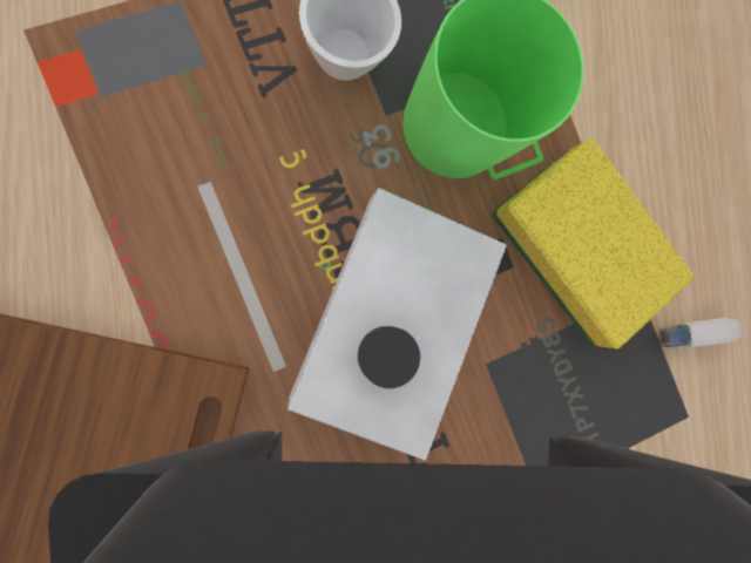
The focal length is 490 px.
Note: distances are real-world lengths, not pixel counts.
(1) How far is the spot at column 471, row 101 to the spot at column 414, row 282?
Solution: 124 mm
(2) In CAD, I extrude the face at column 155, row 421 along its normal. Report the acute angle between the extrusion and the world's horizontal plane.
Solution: 90°
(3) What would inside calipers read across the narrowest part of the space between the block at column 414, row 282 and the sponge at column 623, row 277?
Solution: 16 mm
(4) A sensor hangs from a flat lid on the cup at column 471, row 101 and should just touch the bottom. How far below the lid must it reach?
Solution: 77 mm
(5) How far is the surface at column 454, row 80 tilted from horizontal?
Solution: 0°
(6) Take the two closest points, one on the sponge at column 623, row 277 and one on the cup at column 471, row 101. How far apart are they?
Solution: 22 mm
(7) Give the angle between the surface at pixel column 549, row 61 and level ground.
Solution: 88°
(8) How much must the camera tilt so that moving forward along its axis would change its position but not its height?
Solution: 80°
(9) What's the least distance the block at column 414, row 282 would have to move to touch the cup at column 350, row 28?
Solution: 64 mm
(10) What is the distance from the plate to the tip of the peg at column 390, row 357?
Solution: 10 mm
